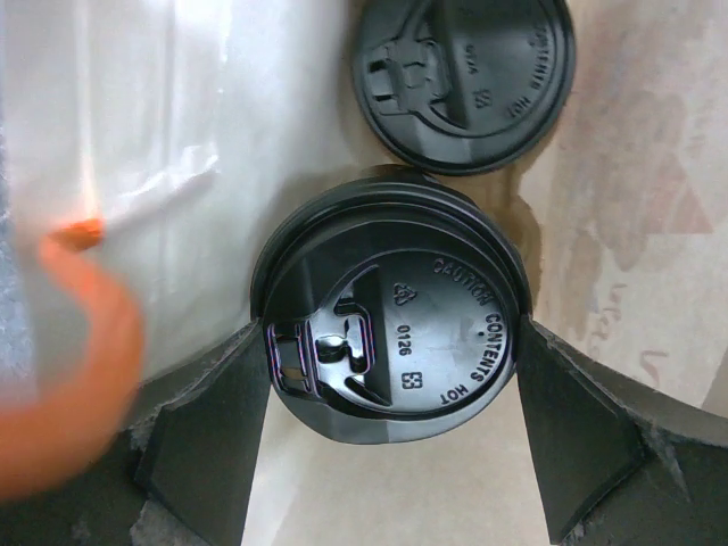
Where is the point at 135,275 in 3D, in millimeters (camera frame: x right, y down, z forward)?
(-114, 1, 256)

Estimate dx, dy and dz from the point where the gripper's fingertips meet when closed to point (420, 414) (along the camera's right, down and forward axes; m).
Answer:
(0.008, 0.026, 0.000)

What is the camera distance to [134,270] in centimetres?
25.5

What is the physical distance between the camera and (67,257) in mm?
249

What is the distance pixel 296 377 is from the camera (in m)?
0.15

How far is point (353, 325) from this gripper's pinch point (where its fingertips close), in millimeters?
15

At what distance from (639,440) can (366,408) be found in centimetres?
9.1

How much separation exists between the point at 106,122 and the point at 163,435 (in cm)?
19.4

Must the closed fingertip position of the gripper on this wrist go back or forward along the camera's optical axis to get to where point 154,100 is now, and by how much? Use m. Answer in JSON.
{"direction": "forward", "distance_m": 0.076}

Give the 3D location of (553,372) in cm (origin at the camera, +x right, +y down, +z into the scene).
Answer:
(4.3, 2.2, 10.8)

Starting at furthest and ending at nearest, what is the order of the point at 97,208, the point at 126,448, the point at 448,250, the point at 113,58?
1. the point at 97,208
2. the point at 113,58
3. the point at 448,250
4. the point at 126,448

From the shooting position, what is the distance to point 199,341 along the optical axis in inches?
10.94

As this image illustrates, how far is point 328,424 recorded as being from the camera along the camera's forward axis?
0.15 meters

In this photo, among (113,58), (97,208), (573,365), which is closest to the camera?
(573,365)

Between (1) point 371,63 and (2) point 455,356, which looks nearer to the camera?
(2) point 455,356

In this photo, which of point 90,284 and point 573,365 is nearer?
point 573,365

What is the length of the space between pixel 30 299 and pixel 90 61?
11.9 centimetres

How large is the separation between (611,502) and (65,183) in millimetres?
250

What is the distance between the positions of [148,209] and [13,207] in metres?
0.05

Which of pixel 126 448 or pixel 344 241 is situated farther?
pixel 344 241

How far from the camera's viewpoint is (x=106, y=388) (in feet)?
0.92

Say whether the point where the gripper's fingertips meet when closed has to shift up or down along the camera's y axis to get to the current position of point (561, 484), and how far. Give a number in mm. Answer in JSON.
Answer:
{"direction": "down", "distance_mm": 28}

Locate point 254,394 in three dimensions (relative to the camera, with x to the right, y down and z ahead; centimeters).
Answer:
(-2.8, 3.1, 12.7)

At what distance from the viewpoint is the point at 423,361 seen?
14.4 centimetres

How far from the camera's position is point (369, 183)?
0.14m

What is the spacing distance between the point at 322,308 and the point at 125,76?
154 millimetres

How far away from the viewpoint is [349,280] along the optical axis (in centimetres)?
13.8
